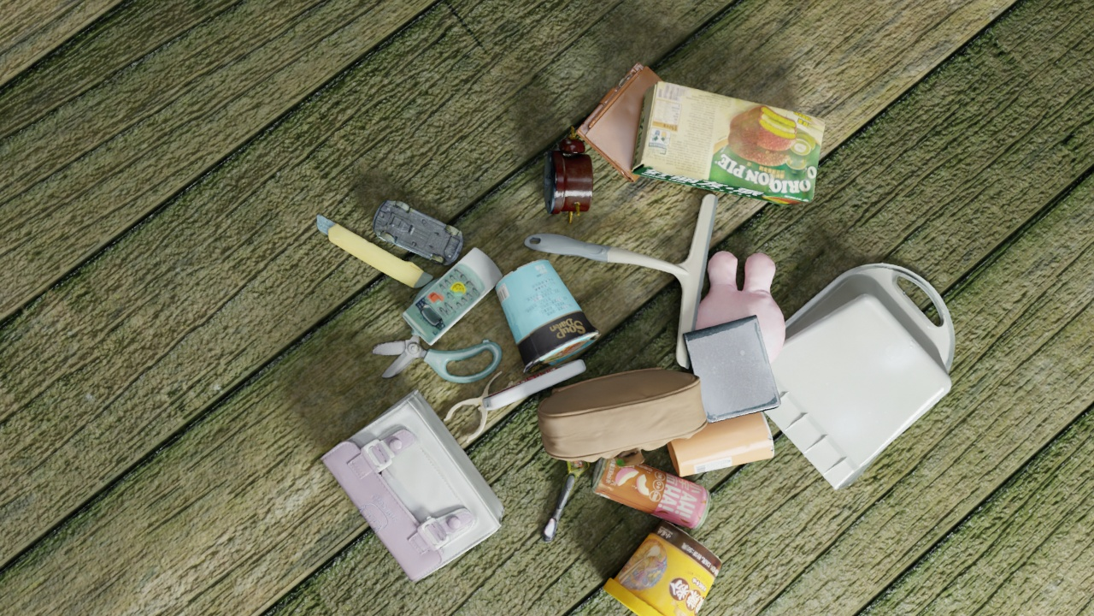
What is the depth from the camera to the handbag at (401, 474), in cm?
97.4
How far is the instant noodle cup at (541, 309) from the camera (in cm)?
100.4
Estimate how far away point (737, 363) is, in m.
0.982
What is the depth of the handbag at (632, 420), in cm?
97.6
